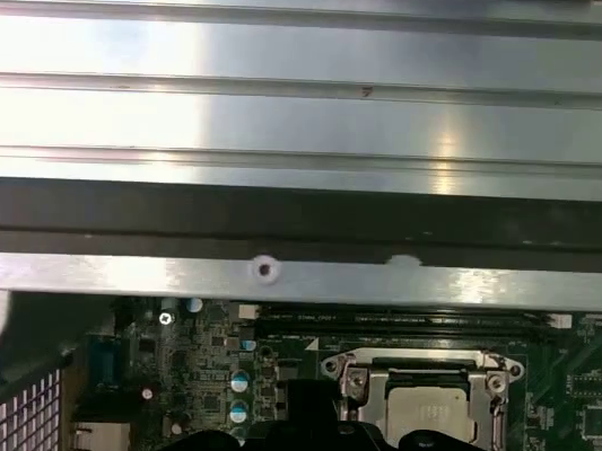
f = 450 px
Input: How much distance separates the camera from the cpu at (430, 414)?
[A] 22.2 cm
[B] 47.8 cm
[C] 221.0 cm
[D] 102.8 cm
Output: A
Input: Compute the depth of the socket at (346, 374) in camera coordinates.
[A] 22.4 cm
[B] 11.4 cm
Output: A
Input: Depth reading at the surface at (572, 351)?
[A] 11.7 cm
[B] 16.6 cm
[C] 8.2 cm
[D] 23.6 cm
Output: D
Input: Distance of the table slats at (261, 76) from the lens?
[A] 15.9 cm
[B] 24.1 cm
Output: B
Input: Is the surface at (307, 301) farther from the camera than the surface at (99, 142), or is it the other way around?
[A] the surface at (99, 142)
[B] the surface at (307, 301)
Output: A
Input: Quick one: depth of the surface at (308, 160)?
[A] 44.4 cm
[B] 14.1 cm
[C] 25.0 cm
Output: C
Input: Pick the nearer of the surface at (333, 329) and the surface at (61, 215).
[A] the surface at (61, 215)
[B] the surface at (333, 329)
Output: A
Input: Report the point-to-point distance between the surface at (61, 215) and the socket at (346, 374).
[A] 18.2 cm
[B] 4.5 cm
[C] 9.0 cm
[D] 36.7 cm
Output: A
